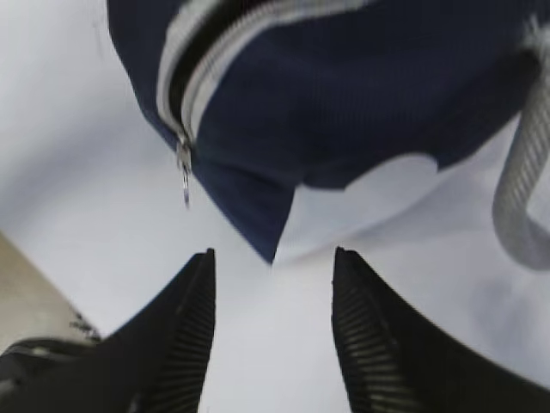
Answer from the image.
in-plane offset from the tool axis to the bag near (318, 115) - 1 centimeter to the right and 4 centimeters up.
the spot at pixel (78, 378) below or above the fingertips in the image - Below.
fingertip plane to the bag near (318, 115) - 2 centimeters.
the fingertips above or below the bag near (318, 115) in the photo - Below.
